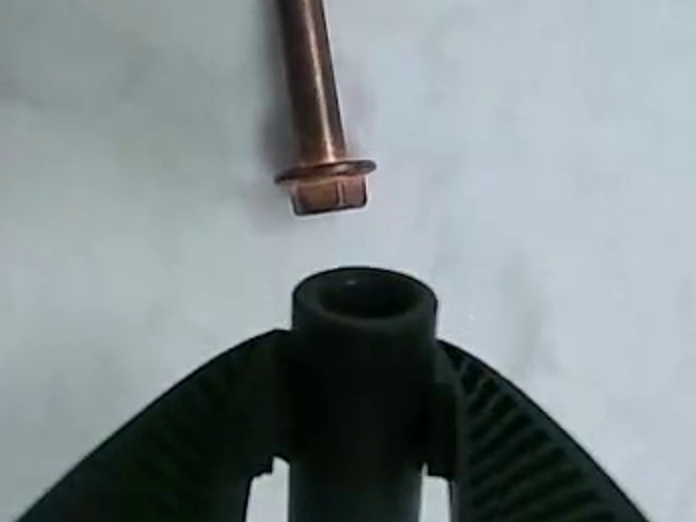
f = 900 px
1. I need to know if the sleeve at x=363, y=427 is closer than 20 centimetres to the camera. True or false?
true
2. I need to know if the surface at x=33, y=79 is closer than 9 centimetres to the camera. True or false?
false
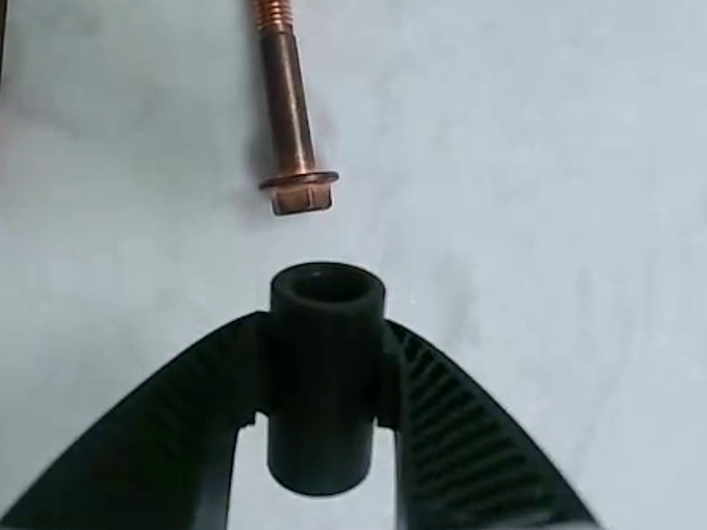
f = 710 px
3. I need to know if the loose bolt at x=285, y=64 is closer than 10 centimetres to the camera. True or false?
false
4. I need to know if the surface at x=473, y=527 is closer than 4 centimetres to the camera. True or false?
false
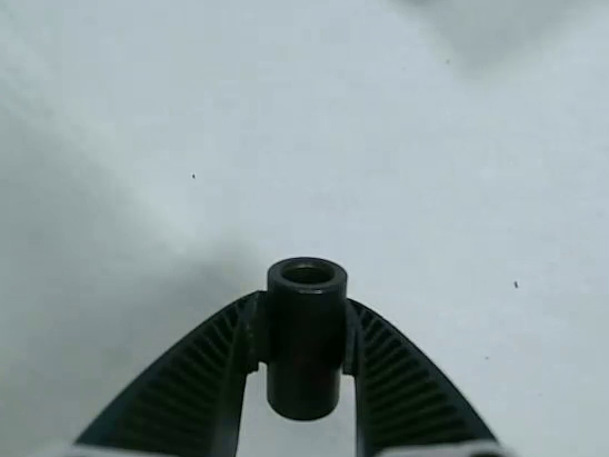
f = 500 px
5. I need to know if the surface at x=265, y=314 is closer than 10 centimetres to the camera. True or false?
false
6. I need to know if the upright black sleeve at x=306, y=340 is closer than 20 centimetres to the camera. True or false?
true
